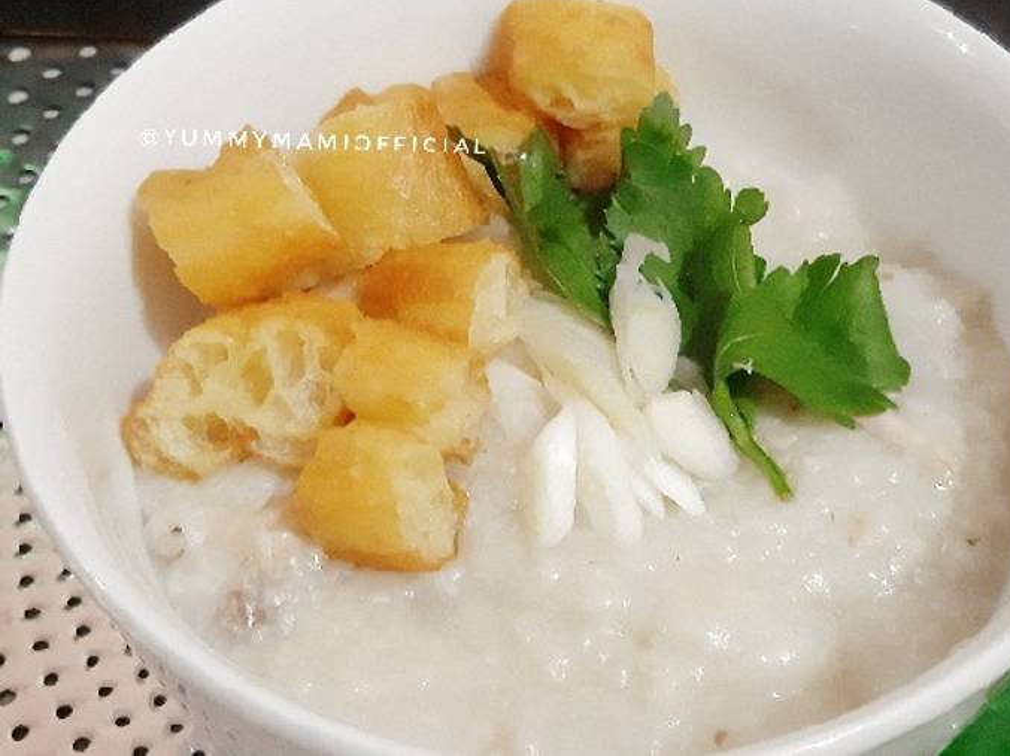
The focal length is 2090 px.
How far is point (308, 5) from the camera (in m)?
0.271
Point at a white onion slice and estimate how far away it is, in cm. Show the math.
Location: (643, 321)
Endpoints: (636, 233), (648, 398)
Apparent span = √((648 − 636)² + (398 − 233)²) = 165 px
Real span ≈ 2.0 cm
Distance = focal length × real span / apparent span = 2090 × 2.0 / 165 = 25.3 cm
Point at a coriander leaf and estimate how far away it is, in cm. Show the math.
Location: (675, 203)
Endpoints: (648, 108), (707, 316)
Apparent span = √((707 − 648)² + (316 − 108)²) = 216 px
Real span ≈ 2.7 cm
Distance = focal length × real span / apparent span = 2090 × 2.7 / 216 = 26.1 cm
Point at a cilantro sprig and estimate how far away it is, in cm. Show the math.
Location: (709, 278)
Endpoints: (485, 152), (891, 403)
Apparent span = √((891 − 485)² + (403 − 152)²) = 477 px
Real span ≈ 5.8 cm
Distance = focal length × real span / apparent span = 2090 × 5.8 / 477 = 25.4 cm
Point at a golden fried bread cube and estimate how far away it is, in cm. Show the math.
Location: (243, 386)
Endpoints: (133, 455), (360, 315)
Apparent span = √((360 − 133)² + (455 − 315)²) = 267 px
Real span ≈ 3.1 cm
Distance = focal length × real span / apparent span = 2090 × 3.1 / 267 = 24.3 cm
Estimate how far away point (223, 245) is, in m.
0.244
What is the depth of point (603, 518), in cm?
23.9
